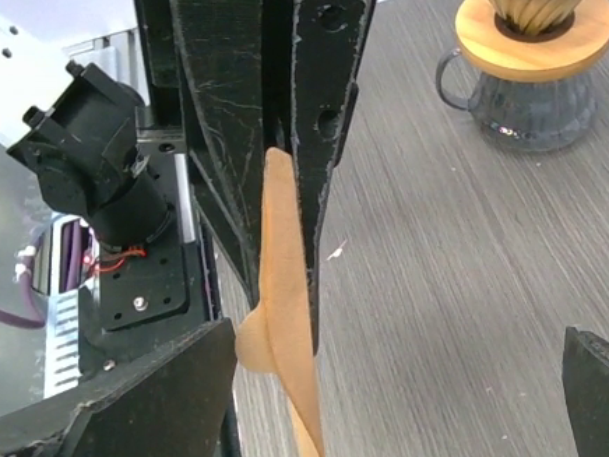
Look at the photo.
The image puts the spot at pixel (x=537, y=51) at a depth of 16.8 inches.
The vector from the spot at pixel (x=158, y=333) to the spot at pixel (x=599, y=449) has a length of 16.3 inches.
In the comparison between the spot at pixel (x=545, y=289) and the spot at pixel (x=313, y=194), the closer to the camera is the spot at pixel (x=313, y=194).
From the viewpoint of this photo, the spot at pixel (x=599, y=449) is 4.3 inches away.
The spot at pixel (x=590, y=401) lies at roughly 4.6 inches from the camera.
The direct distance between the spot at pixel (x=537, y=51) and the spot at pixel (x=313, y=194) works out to 12.1 inches.
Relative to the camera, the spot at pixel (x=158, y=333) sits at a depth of 19.1 inches.
